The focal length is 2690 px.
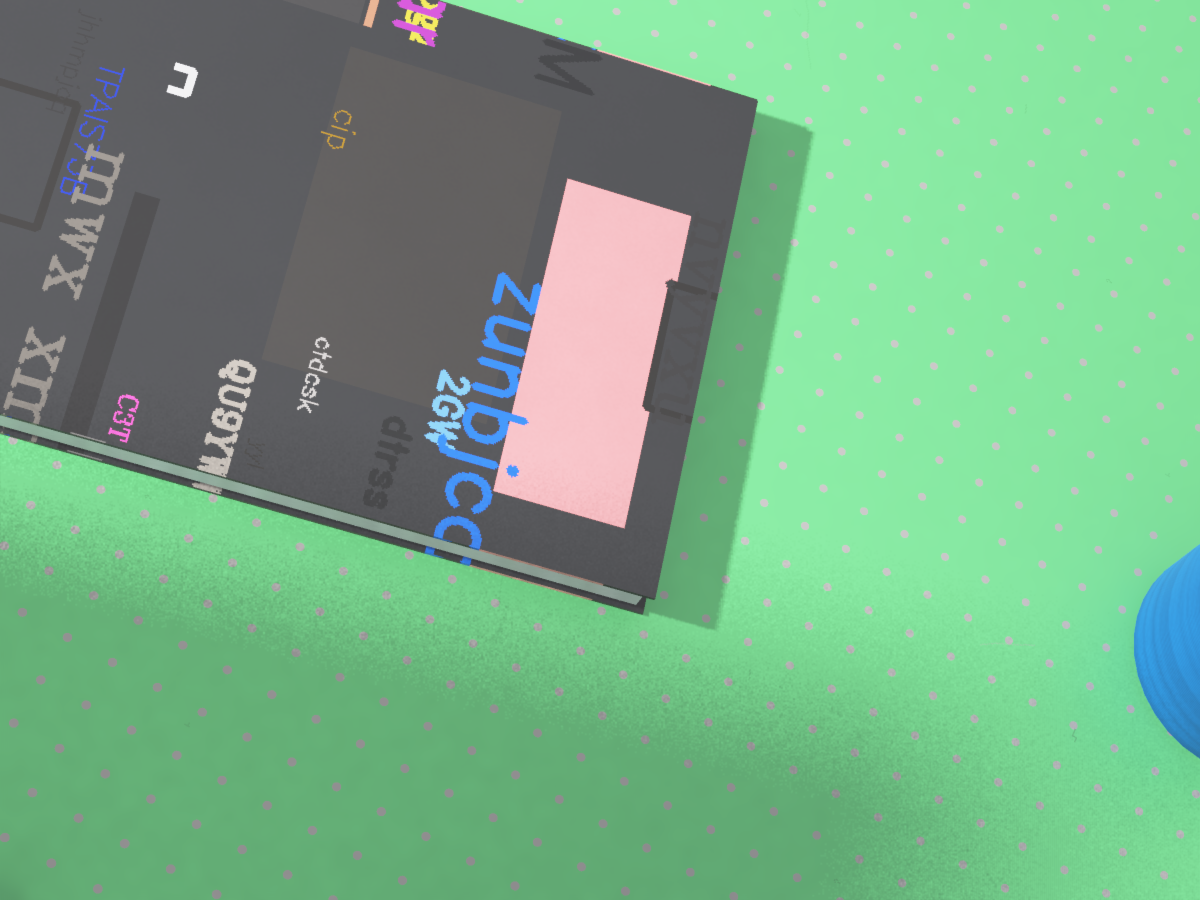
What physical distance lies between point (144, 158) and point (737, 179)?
0.443 ft

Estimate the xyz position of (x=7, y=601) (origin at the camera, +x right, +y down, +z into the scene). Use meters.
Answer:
(-0.122, 0.031, 0.553)

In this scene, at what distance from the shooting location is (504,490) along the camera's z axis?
0.576 m

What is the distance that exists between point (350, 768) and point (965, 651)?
0.466 ft

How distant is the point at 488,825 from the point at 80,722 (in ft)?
0.284

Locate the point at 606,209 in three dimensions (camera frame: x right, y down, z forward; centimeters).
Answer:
(0.1, -5.4, 60.8)

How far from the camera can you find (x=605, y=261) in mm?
603

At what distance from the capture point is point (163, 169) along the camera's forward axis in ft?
1.919

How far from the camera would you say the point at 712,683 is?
584 mm

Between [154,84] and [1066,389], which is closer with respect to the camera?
[154,84]

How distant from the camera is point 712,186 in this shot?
0.617 meters

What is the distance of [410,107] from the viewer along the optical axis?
0.605 m

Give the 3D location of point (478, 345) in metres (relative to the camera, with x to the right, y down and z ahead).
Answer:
(-0.027, -0.023, 0.587)

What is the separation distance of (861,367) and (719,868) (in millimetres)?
125

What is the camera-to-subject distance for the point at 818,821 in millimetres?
578

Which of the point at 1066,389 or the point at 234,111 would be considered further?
the point at 1066,389

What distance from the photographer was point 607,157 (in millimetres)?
613

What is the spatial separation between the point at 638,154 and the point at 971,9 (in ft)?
0.349

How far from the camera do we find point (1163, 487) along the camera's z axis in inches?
24.77

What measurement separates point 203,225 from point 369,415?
0.182 feet
